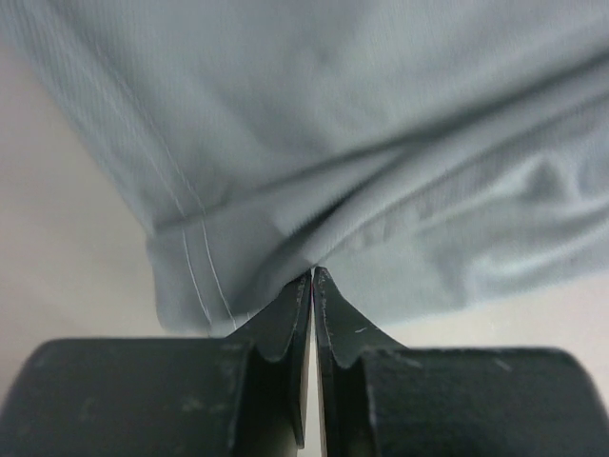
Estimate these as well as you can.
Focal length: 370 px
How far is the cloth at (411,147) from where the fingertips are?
The Euclidean distance from the gripper fingertips to the cloth is 64 millimetres.

